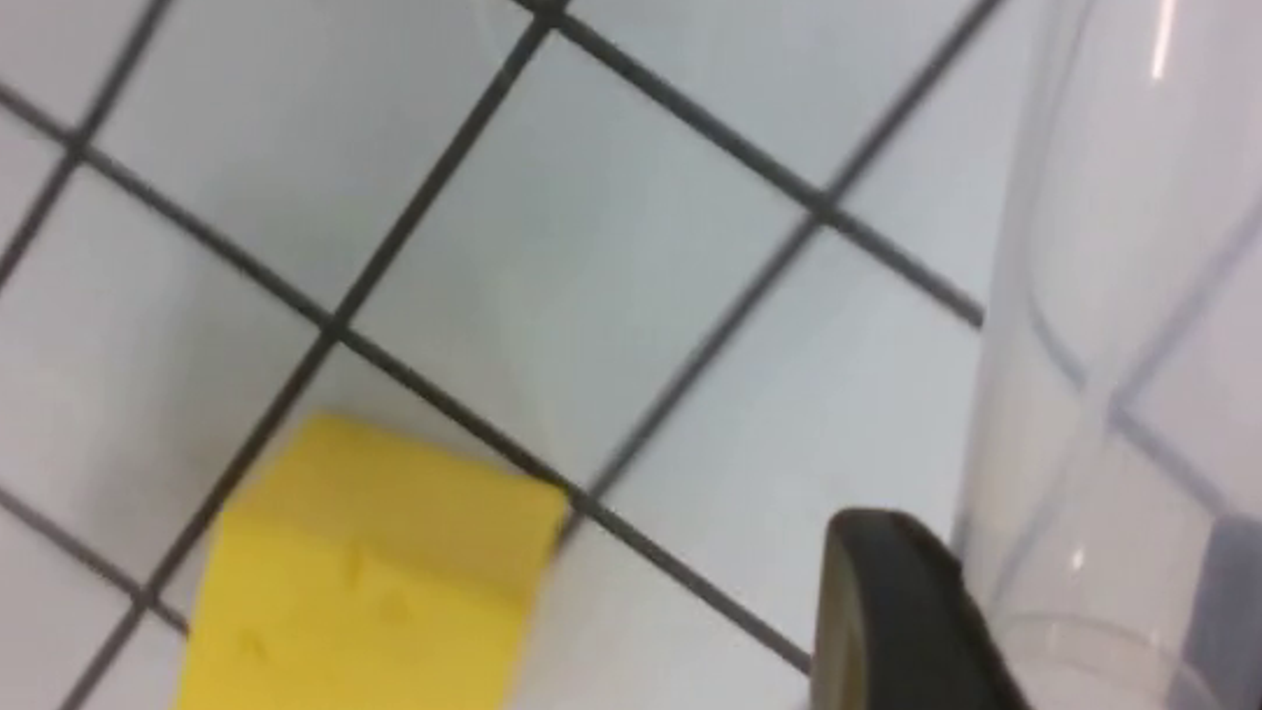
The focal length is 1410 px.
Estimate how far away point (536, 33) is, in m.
0.18
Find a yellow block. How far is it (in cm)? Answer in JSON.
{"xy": [362, 627], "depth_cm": 16.0}
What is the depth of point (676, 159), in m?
0.18
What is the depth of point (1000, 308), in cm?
17.5
